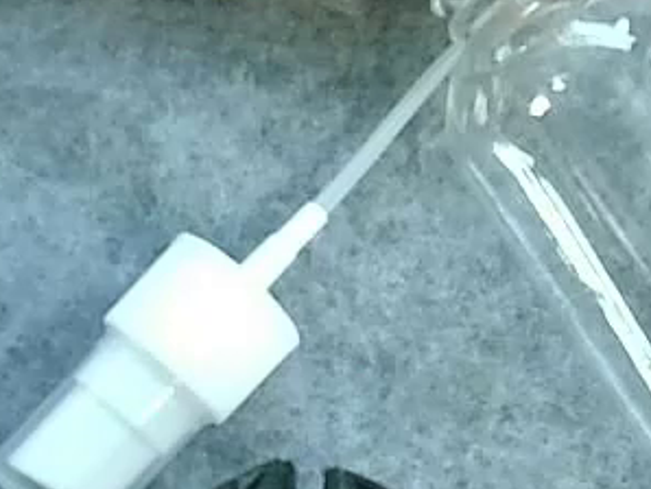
Give me the depth of the spot at pixel [311, 142]. 6.1 inches
is the spot at pixel [293, 136] closer than 10 inches to the camera
Return a boolean. True
Would the spot at pixel [468, 49] be more than 12 inches from the camera in this shot? Return a boolean. False
What's the camera's distance to the spot at pixel [542, 391]? 6.0 inches
